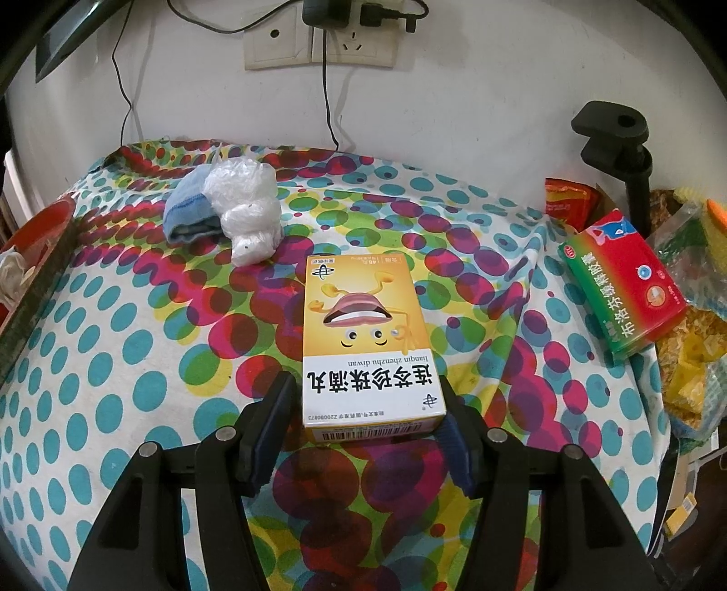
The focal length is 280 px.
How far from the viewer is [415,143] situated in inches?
10.23

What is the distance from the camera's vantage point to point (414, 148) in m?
0.264

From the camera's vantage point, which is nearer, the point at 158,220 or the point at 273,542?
the point at 273,542

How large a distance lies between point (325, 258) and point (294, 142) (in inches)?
9.41

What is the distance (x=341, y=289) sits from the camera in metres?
0.126

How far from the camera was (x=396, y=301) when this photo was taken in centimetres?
12.2

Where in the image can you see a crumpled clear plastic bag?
(247, 209)

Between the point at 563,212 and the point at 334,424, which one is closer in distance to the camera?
the point at 334,424

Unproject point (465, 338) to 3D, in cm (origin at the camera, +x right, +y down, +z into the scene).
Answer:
(5.8, 1.6, 14.9)

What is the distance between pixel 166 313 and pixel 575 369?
0.263 metres

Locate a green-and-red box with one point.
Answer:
(626,282)

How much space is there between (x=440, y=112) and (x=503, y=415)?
0.274m

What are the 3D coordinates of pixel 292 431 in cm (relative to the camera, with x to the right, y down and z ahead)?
(-3.1, 5.4, 11.3)

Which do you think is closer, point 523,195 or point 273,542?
point 273,542

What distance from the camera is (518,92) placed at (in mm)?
181

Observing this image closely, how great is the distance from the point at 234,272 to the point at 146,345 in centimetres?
7.6

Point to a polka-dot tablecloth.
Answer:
(113,363)

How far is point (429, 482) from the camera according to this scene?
0.090 meters

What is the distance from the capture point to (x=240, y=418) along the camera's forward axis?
84 mm

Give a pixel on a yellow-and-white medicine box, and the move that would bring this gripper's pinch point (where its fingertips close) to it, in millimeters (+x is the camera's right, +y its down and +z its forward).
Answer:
(363, 336), offset (-1, -25, -19)

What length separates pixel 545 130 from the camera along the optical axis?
20.0cm

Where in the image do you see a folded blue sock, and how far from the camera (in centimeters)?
(186, 213), 16.1 centimeters

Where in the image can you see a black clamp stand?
(623, 150)
